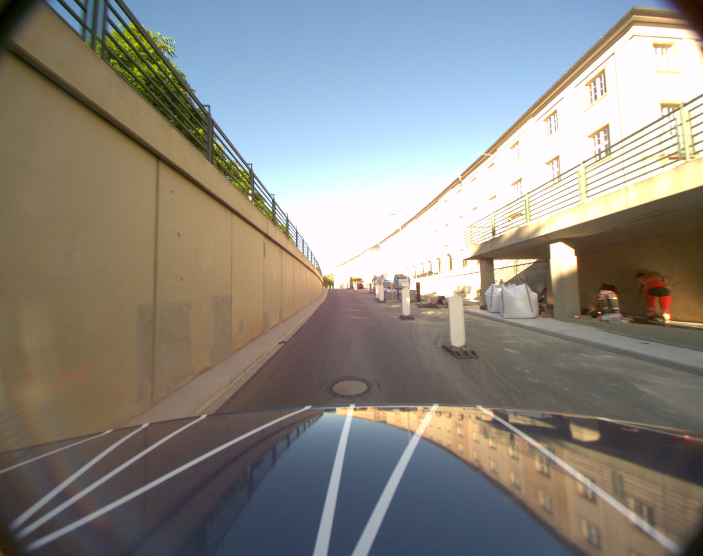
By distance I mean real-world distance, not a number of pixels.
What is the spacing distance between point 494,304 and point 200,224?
10180mm

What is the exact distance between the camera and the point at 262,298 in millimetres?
7025

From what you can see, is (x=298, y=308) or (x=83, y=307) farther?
(x=298, y=308)

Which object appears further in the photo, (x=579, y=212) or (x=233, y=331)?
(x=579, y=212)

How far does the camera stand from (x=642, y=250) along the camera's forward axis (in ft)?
28.8

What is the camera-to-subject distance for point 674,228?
6179mm

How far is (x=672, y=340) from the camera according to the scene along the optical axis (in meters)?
4.94

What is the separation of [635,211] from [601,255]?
21.9 ft

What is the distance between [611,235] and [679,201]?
6.73 feet

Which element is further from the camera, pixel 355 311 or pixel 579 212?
pixel 355 311

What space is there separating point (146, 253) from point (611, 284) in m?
14.6

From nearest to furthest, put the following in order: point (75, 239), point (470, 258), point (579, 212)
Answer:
1. point (75, 239)
2. point (579, 212)
3. point (470, 258)

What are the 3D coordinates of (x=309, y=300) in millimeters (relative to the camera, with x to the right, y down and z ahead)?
(-2807, 1302, 15920)

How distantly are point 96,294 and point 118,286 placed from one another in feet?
0.85

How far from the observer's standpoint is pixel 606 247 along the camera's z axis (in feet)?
28.6

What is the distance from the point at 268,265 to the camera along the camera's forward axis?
25.0 feet

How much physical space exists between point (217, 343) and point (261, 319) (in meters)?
2.30

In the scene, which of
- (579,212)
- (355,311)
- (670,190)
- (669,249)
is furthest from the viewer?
(355,311)

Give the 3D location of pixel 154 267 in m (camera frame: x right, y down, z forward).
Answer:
(-2.50, -0.17, 3.11)

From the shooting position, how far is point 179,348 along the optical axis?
3.52m

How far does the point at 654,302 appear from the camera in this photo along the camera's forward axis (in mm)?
8244

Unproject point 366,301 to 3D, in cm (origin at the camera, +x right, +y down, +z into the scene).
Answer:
(107, 169, 1984)

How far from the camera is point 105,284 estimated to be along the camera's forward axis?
2484 mm
